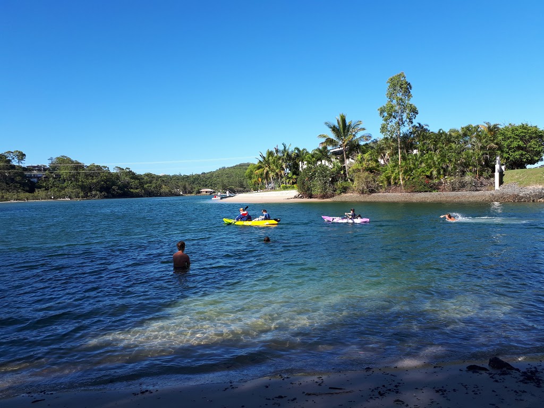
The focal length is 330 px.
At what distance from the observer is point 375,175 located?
181ft

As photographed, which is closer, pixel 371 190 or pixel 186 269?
pixel 186 269

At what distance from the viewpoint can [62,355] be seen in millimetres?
6086

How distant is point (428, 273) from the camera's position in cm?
1109

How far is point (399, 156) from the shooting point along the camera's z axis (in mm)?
48906

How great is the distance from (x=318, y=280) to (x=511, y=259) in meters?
8.07

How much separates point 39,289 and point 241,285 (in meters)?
6.62

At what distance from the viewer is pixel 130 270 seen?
1289cm

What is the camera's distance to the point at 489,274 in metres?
10.7

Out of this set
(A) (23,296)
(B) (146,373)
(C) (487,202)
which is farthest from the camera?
(C) (487,202)

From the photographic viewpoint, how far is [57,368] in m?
5.57

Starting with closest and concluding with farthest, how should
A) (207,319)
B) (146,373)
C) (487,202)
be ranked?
(146,373) → (207,319) → (487,202)

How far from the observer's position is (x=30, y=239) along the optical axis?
74.6 feet

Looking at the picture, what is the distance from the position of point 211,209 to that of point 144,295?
43829 mm

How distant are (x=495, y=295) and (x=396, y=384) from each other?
5.86 metres

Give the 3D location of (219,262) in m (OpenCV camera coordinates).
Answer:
(-2.28, 2.53, 14.16)

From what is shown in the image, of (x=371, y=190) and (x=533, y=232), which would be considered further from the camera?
(x=371, y=190)

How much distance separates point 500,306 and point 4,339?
1117 centimetres

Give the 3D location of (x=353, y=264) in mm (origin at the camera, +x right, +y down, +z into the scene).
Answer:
(3252, 2404, 12961)

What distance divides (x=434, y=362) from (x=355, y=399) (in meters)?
1.92

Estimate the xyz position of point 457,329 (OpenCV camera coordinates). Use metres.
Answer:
(3.74, 2.53, 6.57)

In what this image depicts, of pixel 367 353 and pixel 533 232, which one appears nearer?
pixel 367 353

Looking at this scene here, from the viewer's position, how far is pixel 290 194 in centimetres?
6431
